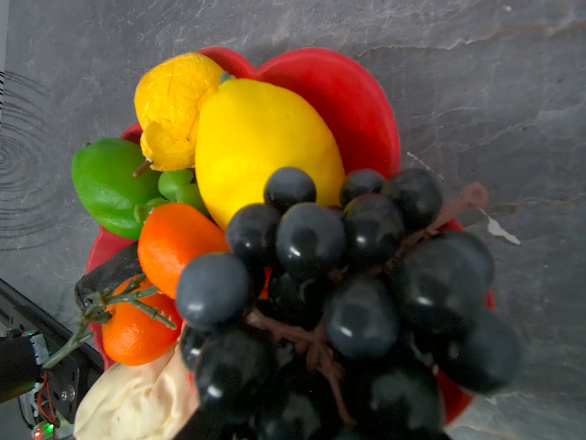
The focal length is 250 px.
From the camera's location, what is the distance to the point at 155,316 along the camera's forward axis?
11.4cm

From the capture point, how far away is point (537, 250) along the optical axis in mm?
107

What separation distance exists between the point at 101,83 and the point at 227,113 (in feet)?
0.972

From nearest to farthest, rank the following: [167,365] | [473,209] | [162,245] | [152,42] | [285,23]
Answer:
[162,245], [473,209], [167,365], [285,23], [152,42]

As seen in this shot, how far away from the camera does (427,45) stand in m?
0.131

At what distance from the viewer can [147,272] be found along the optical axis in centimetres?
10.0

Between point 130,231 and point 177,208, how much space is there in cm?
8.2

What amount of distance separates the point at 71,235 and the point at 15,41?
337 millimetres

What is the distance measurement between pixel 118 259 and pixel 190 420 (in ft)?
0.446

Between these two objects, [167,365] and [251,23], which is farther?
[251,23]

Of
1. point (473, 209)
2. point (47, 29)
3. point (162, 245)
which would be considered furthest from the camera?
point (47, 29)

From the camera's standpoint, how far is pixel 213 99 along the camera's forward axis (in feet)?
0.331

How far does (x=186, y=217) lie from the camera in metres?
0.102

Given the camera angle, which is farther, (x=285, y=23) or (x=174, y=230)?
(x=285, y=23)

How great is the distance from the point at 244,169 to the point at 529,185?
13.0 cm

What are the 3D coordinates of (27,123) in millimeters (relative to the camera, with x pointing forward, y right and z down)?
(396, -393, -134)

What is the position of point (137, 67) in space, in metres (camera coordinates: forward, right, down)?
(0.262, -0.157, -0.145)

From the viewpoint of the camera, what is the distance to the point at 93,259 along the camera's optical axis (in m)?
0.199

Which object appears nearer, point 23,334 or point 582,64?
point 582,64

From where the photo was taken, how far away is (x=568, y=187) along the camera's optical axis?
102mm

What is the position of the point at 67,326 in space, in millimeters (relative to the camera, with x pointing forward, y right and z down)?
(328, -279, 123)

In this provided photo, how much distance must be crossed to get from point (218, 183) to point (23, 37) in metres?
0.546

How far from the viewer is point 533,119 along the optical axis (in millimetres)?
108
